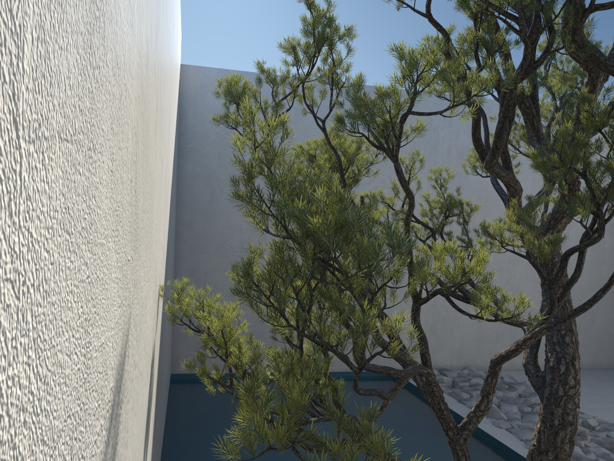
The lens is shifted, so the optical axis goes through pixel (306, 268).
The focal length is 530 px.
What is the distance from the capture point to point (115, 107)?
2.46 ft

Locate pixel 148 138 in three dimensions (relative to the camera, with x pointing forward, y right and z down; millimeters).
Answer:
(1357, -406, -332)

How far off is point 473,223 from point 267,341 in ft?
7.82

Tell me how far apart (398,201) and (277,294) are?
167 inches

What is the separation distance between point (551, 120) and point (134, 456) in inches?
100

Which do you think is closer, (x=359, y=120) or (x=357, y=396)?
(x=359, y=120)

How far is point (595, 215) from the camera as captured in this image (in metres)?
1.64

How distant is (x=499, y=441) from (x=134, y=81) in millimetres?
3304

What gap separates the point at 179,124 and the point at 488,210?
10.3ft

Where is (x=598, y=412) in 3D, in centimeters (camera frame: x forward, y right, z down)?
(421, 232, 114)

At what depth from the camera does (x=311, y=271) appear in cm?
110

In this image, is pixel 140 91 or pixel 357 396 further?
pixel 357 396

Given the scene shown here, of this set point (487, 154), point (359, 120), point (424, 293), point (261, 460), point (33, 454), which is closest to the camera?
point (33, 454)

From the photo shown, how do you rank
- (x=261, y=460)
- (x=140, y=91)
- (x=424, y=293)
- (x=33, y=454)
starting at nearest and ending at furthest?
1. (x=33, y=454)
2. (x=140, y=91)
3. (x=261, y=460)
4. (x=424, y=293)

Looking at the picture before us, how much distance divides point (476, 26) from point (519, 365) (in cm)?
448

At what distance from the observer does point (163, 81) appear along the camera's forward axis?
79.5 inches

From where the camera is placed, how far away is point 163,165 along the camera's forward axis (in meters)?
2.18

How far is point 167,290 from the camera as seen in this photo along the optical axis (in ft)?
10.5

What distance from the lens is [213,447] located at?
329cm

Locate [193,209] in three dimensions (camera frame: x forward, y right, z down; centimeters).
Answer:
(476, -101, -53)

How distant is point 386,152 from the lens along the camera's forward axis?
159cm

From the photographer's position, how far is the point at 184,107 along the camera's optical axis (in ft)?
15.4

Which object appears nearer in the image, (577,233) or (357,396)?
(357,396)
